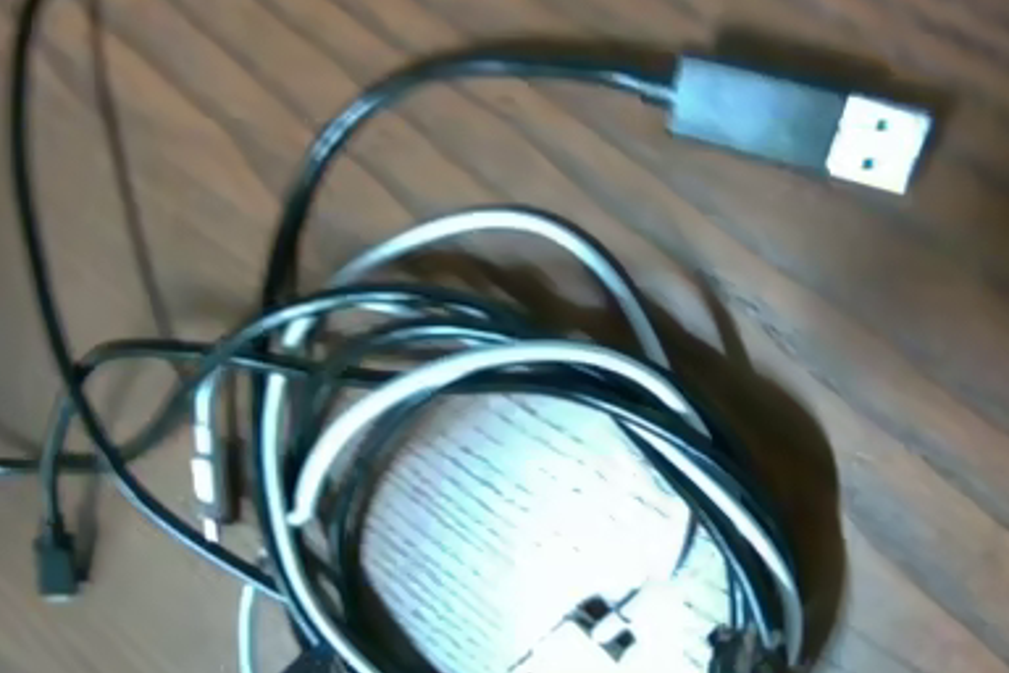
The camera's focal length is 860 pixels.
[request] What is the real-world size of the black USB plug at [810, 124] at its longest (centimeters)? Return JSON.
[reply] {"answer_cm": 4.0}
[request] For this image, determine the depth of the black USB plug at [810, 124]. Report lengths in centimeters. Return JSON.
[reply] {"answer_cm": 13.4}
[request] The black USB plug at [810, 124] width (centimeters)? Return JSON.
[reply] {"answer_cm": 1.2}
